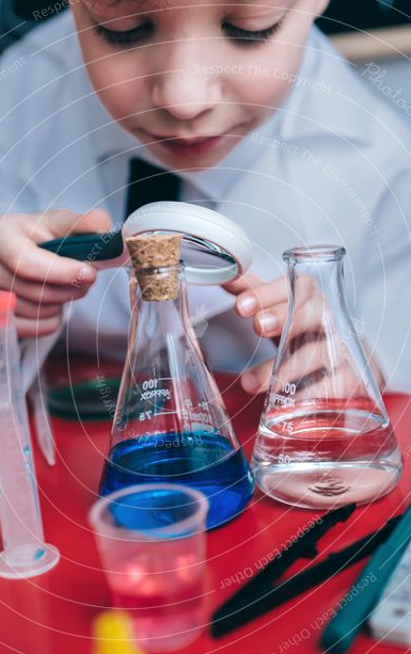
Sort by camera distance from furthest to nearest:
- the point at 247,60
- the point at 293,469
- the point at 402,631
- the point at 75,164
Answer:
1. the point at 75,164
2. the point at 247,60
3. the point at 293,469
4. the point at 402,631

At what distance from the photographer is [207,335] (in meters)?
0.73

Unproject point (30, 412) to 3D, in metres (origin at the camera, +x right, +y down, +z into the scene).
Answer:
(-0.14, 0.07, 0.57)

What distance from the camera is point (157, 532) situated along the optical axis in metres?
0.32

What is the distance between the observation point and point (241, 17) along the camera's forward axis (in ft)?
1.76

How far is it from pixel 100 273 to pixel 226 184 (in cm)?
15

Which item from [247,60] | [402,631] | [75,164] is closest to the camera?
[402,631]

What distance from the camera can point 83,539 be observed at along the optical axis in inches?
15.5

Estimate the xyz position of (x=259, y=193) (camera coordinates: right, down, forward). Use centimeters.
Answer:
(5, -13, 71)

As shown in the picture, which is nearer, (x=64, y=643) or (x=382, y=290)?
(x=64, y=643)

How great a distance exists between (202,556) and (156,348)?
0.44 feet

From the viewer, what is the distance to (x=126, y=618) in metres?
0.32

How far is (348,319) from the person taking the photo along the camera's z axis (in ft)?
1.46

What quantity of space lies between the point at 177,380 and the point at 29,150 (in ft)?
1.61

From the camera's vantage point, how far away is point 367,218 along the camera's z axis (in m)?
0.75

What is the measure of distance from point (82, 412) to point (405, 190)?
16.4 inches

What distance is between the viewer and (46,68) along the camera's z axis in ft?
2.60

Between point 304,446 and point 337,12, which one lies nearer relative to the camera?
point 304,446

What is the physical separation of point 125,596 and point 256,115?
446 millimetres

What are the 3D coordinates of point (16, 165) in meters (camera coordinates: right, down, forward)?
(-0.21, -0.18, 0.80)

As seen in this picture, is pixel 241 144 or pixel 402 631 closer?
pixel 402 631

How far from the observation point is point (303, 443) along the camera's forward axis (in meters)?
0.41

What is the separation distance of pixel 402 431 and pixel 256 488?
0.13m
